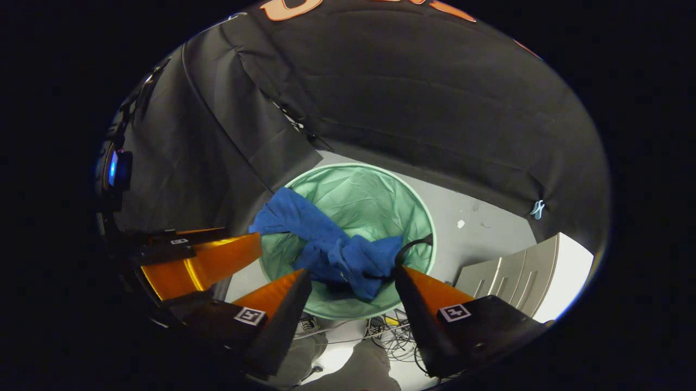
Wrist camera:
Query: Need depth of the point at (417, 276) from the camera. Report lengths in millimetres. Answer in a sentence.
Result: Measured from the camera, the point at (417, 276) is 132 mm away.
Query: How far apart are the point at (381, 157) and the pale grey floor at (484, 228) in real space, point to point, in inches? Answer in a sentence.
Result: As the crow flies, the point at (381, 157) to the pale grey floor at (484, 228) is 31.4 in.
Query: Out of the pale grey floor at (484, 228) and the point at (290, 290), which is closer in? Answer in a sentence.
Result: Comparing how far the pale grey floor at (484, 228) and the point at (290, 290) are from the camera, the nearer is the point at (290, 290).
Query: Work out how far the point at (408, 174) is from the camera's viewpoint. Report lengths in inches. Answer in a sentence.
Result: The range from the camera to the point at (408, 174) is 40.3 in.
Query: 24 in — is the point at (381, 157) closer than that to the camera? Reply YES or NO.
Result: NO
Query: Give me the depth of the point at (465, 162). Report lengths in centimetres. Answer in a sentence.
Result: In this image, the depth of the point at (465, 162) is roughly 73.3 cm.
